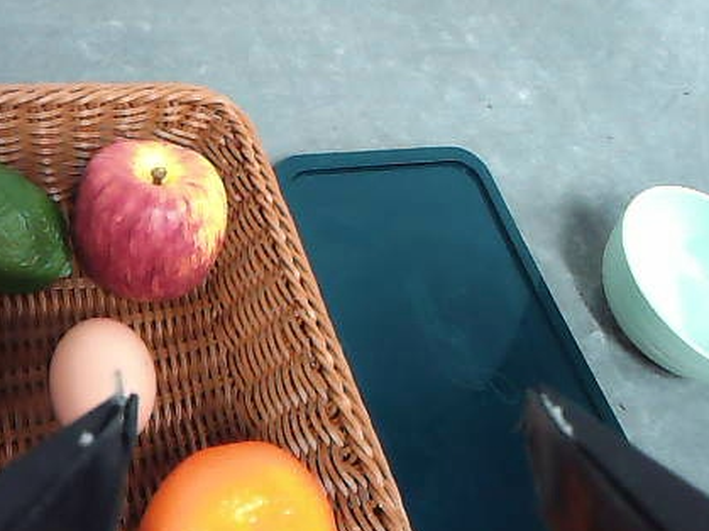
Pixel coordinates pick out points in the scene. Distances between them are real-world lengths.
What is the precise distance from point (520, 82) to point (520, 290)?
0.21 metres

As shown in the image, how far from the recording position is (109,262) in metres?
0.35

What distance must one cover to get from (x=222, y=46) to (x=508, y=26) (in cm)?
26.9

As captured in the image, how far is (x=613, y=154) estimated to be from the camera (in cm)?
61.6

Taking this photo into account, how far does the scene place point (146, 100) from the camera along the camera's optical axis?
0.39 metres

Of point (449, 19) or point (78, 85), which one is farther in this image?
point (449, 19)

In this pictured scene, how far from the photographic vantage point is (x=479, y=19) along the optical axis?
25.52 inches

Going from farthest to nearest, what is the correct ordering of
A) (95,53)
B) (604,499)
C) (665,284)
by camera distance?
(665,284), (95,53), (604,499)

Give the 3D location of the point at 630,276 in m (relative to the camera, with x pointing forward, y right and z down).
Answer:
(0.490, 0.173, 0.007)

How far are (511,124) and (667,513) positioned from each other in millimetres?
526

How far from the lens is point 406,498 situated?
1.293ft

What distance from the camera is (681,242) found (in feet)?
1.88

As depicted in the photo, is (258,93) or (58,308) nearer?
(58,308)

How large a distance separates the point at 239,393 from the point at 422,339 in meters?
0.12

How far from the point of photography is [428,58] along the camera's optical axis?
1.954 feet

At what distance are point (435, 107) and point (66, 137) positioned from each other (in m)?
0.28

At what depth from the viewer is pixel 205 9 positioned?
53.2 cm

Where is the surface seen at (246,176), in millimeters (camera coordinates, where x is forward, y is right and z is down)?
(393, -56, -46)

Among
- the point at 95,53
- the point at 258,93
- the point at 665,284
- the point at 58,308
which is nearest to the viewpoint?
the point at 58,308

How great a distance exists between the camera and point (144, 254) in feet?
1.11

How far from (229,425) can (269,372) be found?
0.106ft

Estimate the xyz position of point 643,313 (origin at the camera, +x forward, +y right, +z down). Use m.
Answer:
(0.486, 0.180, 0.030)

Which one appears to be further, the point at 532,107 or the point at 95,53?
the point at 532,107
